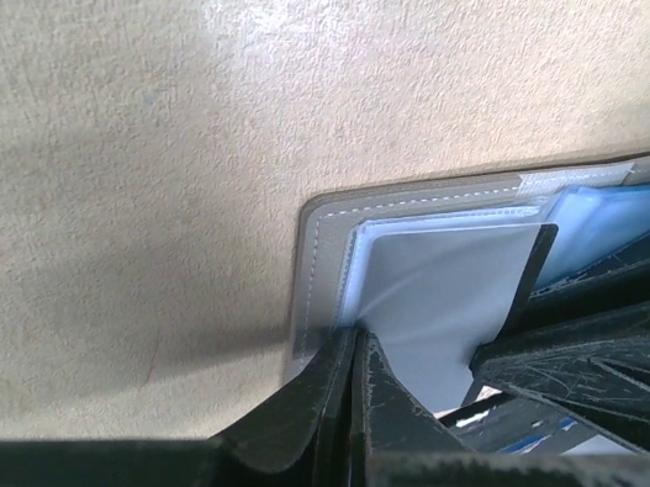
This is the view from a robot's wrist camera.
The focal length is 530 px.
How far does the surface at (576, 31) lie from the point of view of this shot?
114 mm
How far off is the surface at (265, 74) from the surface at (333, 390)?
58 mm
Would you say the surface at (532, 286) or the surface at (333, 390) is farther from the camera?
The surface at (532, 286)
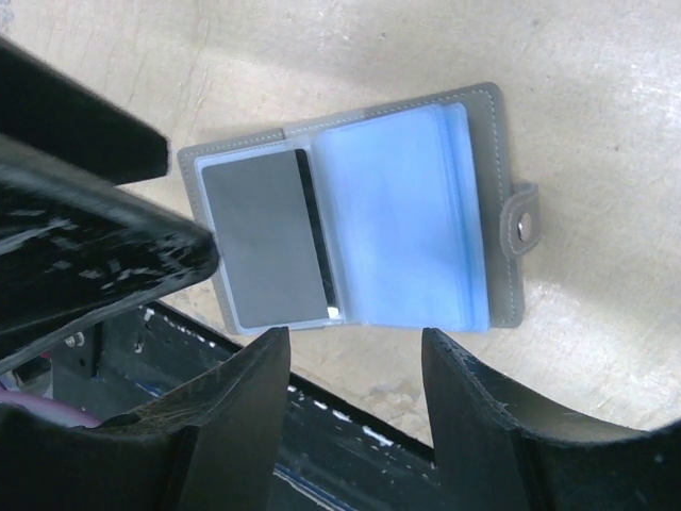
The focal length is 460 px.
How far does the surface at (312, 488) lie from the point of view of this shot?
283 mm
How far off is the surface at (487, 53) from the surface at (312, 488)?
257 mm
Would you say the surface at (270, 262) or the surface at (164, 270) is farther from the camera?
The surface at (270, 262)
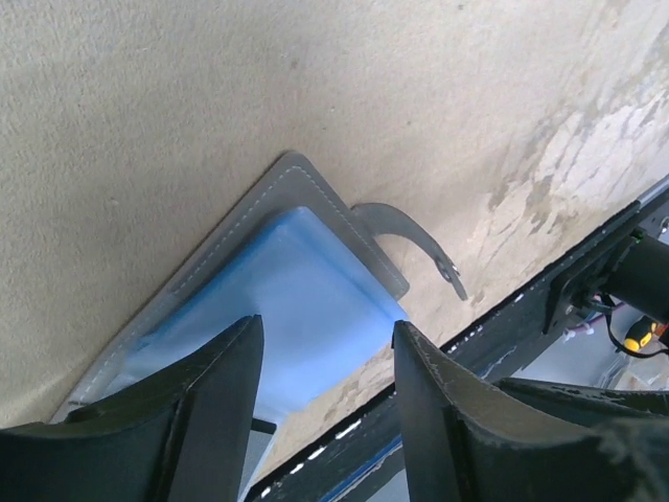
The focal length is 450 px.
How far does the surface at (517, 299) lie from the point of view of this shot?
329 mm
How far off is the surface at (234, 106) from the surface at (64, 39)?
41 mm
